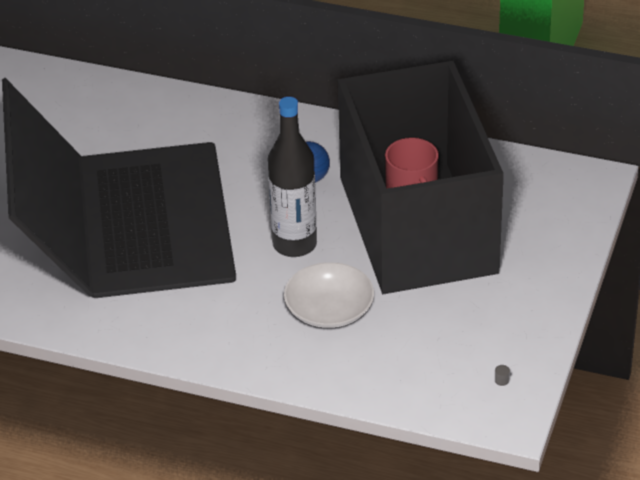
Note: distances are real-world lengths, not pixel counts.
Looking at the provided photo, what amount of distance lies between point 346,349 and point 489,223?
0.309 meters

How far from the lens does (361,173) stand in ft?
11.586

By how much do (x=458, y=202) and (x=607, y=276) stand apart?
28.35 inches

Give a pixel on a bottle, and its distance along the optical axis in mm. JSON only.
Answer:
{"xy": [292, 187], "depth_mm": 3502}

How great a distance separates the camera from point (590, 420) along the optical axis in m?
4.155

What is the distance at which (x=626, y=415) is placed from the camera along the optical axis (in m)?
4.162

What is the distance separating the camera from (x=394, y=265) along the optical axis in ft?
11.472

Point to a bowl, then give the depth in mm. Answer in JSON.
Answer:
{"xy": [329, 294], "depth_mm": 3533}

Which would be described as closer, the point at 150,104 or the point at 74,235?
the point at 74,235

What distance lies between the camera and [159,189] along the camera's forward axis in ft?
12.216

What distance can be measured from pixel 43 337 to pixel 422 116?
0.751 m

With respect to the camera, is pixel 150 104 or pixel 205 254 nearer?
pixel 205 254

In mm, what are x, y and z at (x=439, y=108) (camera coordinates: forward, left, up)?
(3681, -204, 225)

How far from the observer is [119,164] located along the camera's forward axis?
3777 mm

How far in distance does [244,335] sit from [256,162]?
16.90 inches

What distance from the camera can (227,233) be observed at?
11.933ft

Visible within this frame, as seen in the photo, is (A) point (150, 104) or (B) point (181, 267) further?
(A) point (150, 104)

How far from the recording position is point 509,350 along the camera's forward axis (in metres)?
3.433

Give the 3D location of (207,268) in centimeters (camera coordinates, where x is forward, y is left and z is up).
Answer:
(357.5, 18.7, -4.7)
